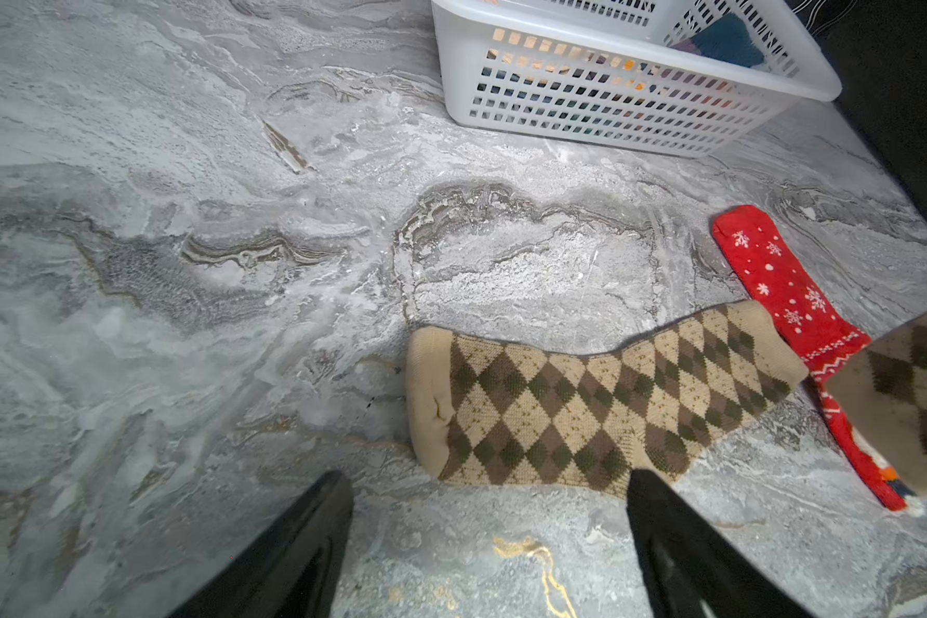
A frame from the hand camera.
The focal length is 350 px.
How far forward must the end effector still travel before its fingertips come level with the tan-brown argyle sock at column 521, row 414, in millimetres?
93mm in the pointing direction.
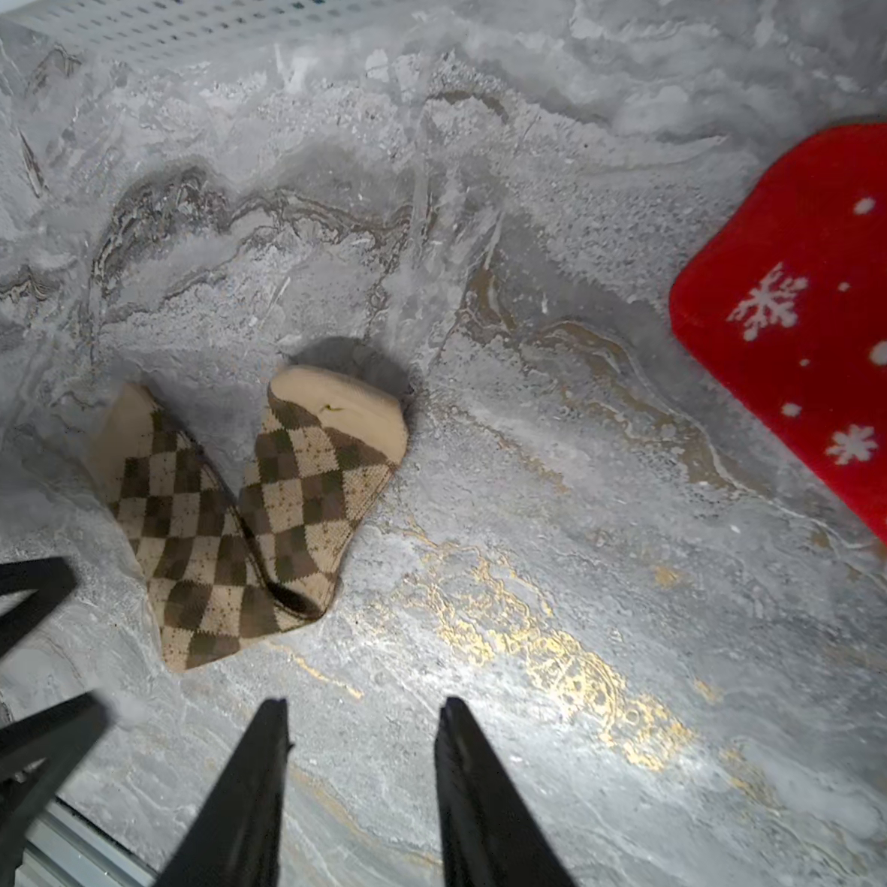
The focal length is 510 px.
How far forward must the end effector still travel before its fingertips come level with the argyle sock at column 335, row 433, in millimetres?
158mm in the pointing direction.
